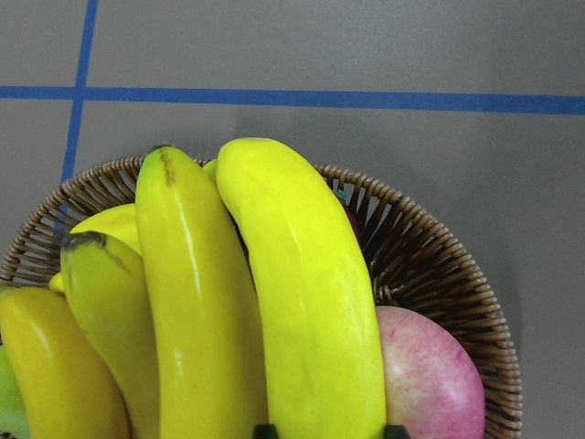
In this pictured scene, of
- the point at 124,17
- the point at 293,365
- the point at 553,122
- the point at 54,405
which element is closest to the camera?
the point at 293,365

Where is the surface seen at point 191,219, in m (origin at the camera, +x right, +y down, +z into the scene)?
(-0.041, 0.000, 0.171)

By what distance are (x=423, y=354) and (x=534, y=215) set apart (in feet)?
0.377

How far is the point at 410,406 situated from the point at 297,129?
174 mm

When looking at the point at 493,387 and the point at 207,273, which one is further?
the point at 493,387

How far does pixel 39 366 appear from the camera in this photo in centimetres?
19.4

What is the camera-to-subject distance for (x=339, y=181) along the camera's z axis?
0.710 ft

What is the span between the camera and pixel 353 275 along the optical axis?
14.0cm

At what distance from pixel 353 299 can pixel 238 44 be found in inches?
8.42

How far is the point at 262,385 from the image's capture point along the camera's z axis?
16.3cm

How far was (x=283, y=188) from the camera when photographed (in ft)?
0.497

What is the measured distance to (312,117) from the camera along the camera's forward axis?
26.7 centimetres

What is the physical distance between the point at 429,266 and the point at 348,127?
9.9 centimetres

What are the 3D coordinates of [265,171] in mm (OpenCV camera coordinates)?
(-10, -17, 158)

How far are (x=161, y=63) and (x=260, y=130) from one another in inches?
3.68

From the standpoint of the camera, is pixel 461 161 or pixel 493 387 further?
pixel 461 161

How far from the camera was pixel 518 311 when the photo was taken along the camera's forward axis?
22.7 cm

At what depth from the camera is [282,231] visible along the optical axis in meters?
0.143

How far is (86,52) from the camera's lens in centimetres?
32.0

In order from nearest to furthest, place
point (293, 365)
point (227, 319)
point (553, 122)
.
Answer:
point (293, 365) → point (227, 319) → point (553, 122)

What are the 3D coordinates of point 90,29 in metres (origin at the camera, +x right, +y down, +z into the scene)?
(-0.155, -0.144, 0.321)

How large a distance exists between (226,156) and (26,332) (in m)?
0.131
